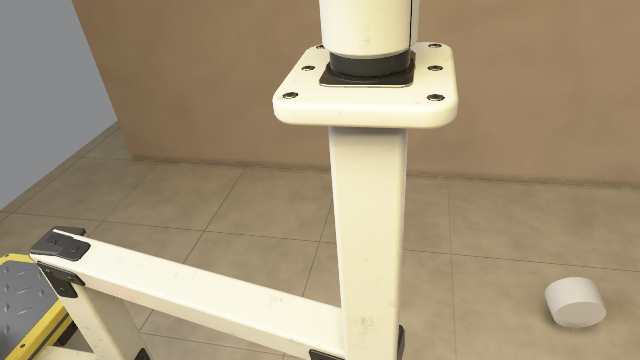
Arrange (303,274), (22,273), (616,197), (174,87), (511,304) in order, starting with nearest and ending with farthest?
1. (22,273)
2. (511,304)
3. (303,274)
4. (616,197)
5. (174,87)

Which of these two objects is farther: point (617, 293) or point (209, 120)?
point (209, 120)

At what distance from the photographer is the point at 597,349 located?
1.50m

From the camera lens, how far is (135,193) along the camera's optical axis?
100.06 inches

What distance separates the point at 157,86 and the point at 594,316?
8.003 ft

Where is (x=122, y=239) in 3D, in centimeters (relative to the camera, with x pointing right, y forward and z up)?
(-103.3, 219.8, -31.1)

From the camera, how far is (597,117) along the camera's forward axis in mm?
2067

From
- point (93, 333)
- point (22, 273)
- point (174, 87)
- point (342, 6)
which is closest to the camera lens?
point (342, 6)

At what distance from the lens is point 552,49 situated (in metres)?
1.94

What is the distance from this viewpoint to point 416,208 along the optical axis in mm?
2219

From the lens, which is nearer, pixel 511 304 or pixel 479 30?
pixel 511 304

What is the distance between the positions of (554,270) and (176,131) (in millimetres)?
2222

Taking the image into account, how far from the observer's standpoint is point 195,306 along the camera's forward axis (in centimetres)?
27.7

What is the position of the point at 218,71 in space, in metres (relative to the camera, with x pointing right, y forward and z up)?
(-0.572, 2.369, 0.612)

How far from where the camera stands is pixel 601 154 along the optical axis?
216.9 cm

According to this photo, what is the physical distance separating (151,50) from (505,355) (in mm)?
2292

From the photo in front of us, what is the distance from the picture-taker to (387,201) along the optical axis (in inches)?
6.58

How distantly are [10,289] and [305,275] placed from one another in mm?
1411

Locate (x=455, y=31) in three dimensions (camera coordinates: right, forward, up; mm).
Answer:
(639, 1981, 700)

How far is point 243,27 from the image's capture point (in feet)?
7.19

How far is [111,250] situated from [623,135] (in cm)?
244.6

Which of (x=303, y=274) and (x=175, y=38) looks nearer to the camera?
(x=303, y=274)

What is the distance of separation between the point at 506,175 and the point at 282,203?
1.26 metres
